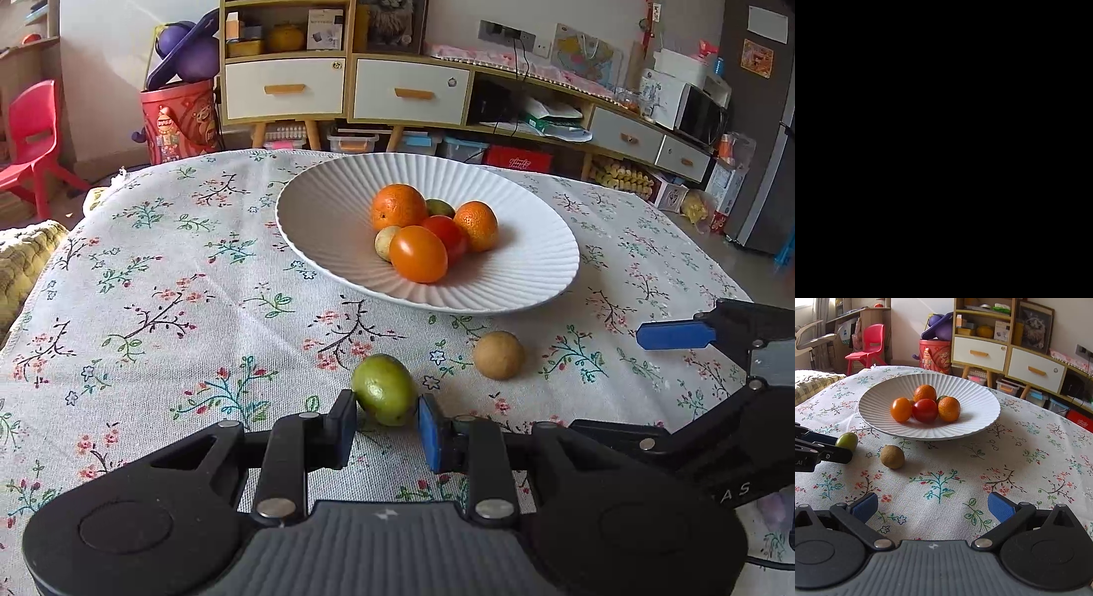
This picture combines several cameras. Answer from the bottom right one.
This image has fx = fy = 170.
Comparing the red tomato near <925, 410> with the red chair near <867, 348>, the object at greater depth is the red chair.
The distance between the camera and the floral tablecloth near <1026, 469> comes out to 20.2 cm.
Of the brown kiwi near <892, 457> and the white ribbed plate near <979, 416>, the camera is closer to the brown kiwi.
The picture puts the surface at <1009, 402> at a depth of 35.0 cm.
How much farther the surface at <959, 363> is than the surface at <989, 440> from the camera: 85.4 cm.
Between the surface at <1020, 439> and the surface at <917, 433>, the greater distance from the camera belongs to the surface at <1020, 439>.
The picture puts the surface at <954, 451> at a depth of 21.4 cm.
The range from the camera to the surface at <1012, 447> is 23.5 cm.
